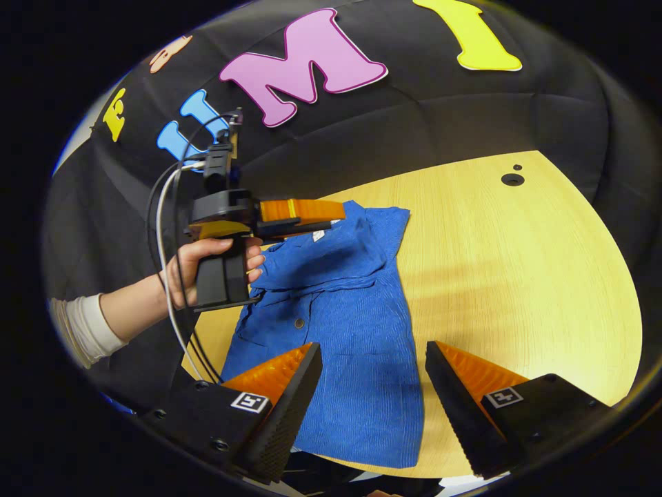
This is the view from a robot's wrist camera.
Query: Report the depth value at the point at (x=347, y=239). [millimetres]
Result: In camera coordinates, the point at (x=347, y=239) has a depth of 495mm.
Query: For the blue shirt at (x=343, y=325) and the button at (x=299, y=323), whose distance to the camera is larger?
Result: Of the blue shirt at (x=343, y=325) and the button at (x=299, y=323), the one with the larger depth is the button.
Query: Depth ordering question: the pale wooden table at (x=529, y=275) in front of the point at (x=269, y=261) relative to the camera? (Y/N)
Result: Y
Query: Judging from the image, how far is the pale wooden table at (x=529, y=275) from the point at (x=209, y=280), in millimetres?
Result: The pale wooden table at (x=529, y=275) and the point at (x=209, y=280) sit about 408mm from each other.
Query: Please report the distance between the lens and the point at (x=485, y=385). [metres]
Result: In this image, the depth of the point at (x=485, y=385) is roughly 0.065m.
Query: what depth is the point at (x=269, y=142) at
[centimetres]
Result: Relative to the camera, the point at (x=269, y=142) sits at a depth of 55.5cm.
